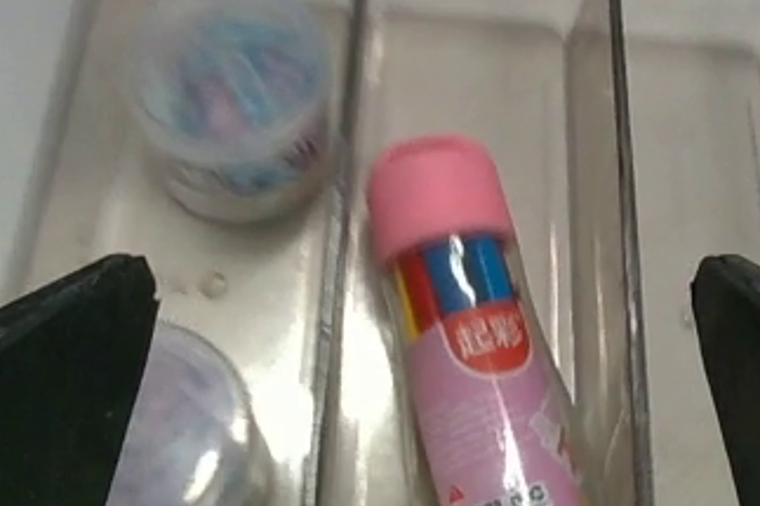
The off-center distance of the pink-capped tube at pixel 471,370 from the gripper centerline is 1.0cm to the right.
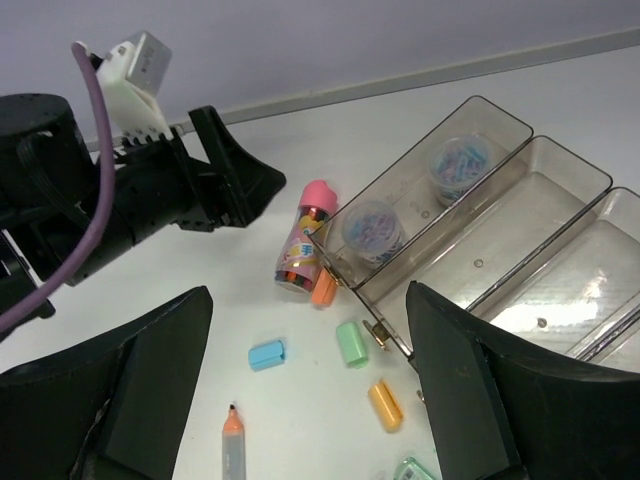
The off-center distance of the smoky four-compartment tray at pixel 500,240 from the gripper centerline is 18.4cm to the right.
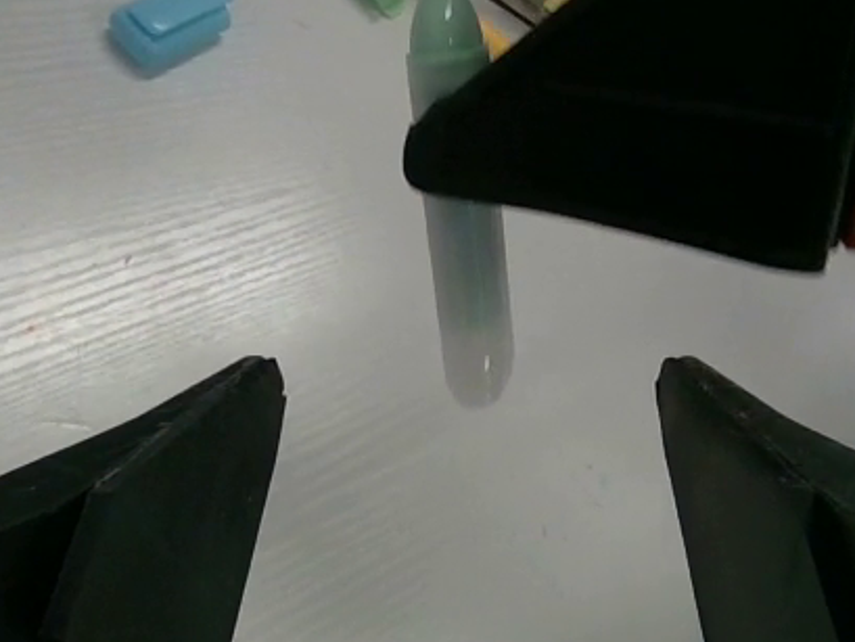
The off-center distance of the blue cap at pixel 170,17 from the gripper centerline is 11.0cm to the left.
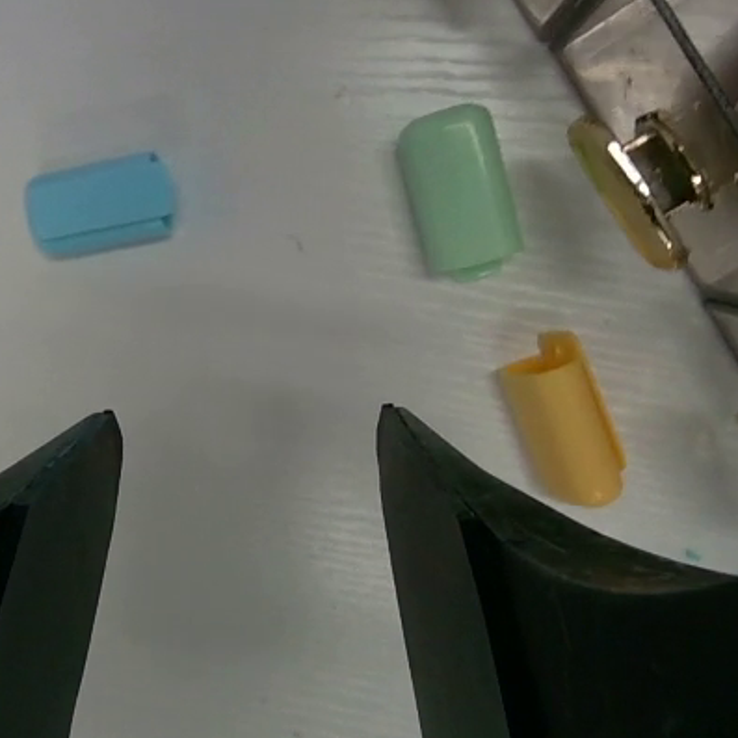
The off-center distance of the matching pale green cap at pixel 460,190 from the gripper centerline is 5.1cm to the right.
